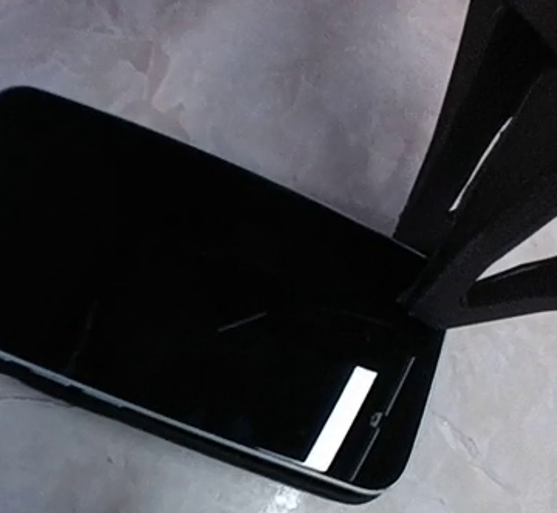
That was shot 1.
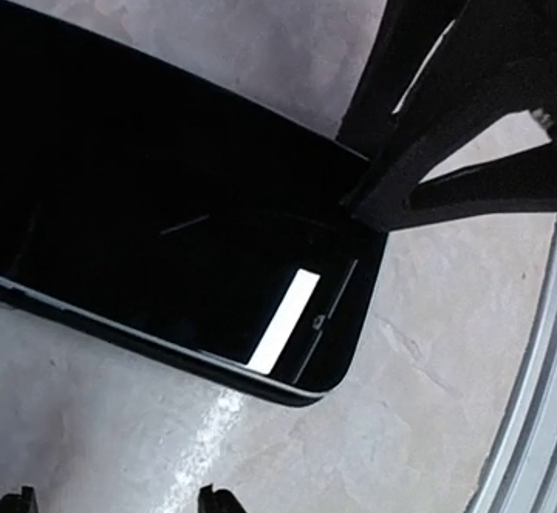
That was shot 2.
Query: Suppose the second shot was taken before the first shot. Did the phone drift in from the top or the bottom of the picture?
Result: The top.
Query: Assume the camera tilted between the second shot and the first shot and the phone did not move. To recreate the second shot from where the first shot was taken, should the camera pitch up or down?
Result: Down.
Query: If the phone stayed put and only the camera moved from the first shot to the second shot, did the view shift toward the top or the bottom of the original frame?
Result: The bottom.
